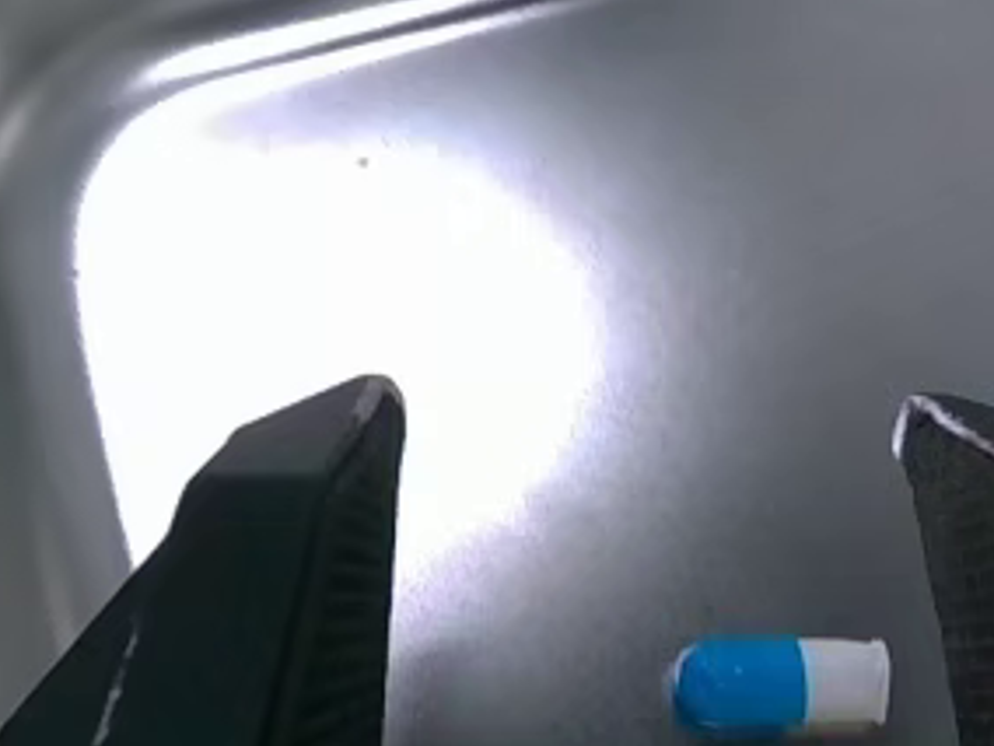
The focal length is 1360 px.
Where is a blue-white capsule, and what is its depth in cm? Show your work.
Pixel: (782, 684)
Endpoints: (666, 688), (887, 688)
Size in pixels = 887 − 666 = 221 px
True size ≈ 2.0 cm
Depth = focal length × true size ÷ size in pixels = 1360 × 2.0 ÷ 221 = 12.3 cm
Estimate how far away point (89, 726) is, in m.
0.063
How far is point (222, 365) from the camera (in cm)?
13.6
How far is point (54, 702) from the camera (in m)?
0.066
